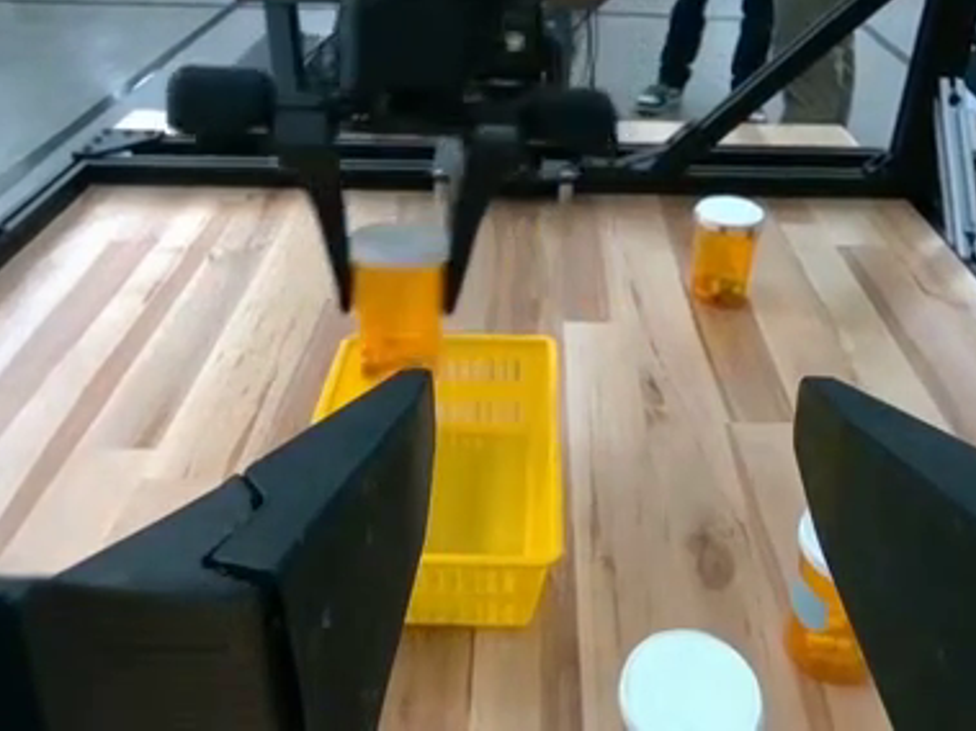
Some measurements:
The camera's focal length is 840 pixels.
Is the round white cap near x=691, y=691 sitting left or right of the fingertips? right
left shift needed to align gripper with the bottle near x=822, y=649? no
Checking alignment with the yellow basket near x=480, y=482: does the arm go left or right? left
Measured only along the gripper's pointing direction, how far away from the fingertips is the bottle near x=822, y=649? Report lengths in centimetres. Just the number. 16.7
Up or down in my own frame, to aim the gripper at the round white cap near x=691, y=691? down
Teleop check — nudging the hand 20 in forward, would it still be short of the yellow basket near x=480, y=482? no
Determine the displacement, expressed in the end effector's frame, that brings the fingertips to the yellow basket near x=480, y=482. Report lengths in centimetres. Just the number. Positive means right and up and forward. (-4.8, -19.2, 27.1)
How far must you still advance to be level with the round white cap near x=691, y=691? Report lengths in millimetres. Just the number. 108
